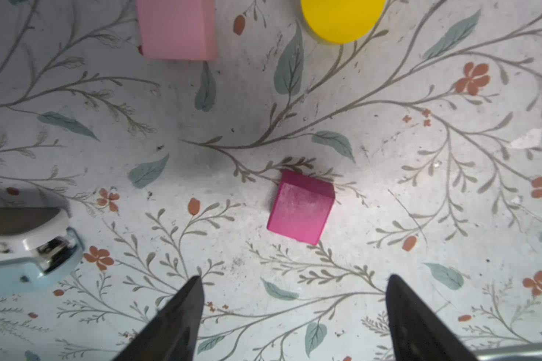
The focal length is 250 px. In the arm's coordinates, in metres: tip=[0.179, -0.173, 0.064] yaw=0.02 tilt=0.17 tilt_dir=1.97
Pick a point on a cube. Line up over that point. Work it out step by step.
Cube: at (301, 208)
Going straight down, the gripper lands at: (296, 224)
Error right in the image ~ 0.003 m
Error up in the image ~ 0.010 m
Image right, in the arm's axes = (cos(yaw), sin(yaw)) = (cos(0.02), sin(0.02)) = (1.000, 0.020)
Image up, in the arm's axes = (-sin(yaw), cos(yaw)) = (-0.020, 1.000)
Move = error right * image right + error up * image up = 0.003 * (1.000, 0.020) + 0.010 * (-0.020, 1.000) = (0.003, 0.010) m
New position = tip + move = (0.179, -0.173) + (0.003, 0.010) = (0.182, -0.163) m
Length of the move = sqrt(0.003**2 + 0.010**2) = 0.010 m
Lined up to begin with (within 0.02 m)? 0.010 < 0.02, so yes
